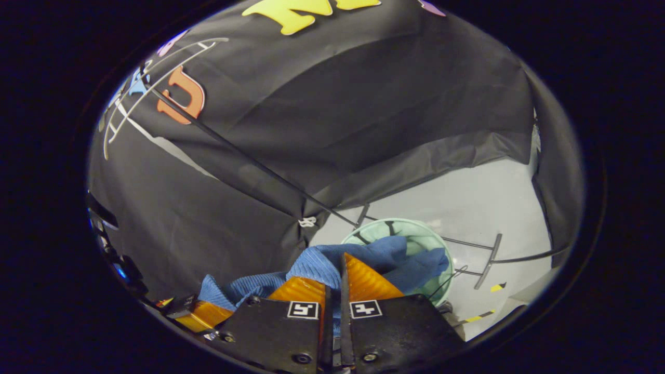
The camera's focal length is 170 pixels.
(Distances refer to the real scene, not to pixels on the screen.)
Q: Report the point-to-point distance between pixel column 360, row 112 and pixel column 395, row 143.
A: About 0.277 meters apart.
Q: So how far away from us is pixel column 314, row 269 in this picture?
A: The camera is 0.107 meters from pixel column 314, row 269.
Q: I want the one farther from the camera, pixel column 360, row 112 or pixel column 335, row 74.
A: Pixel column 360, row 112 is further.
Q: Check whether the distance from the camera to pixel column 395, row 143 is below 2 meters. Reply YES or NO.
A: YES
